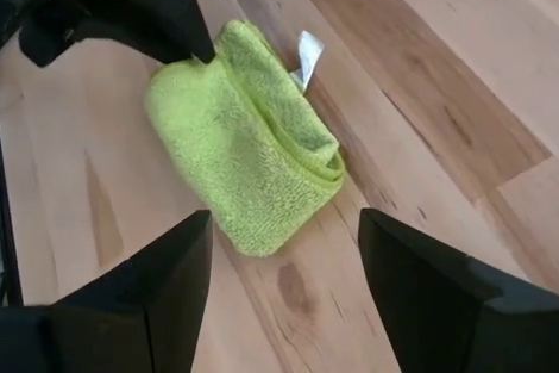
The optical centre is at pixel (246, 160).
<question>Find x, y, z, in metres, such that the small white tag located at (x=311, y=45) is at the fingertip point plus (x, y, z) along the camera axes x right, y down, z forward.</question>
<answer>(0.029, -0.097, 0.155)</answer>
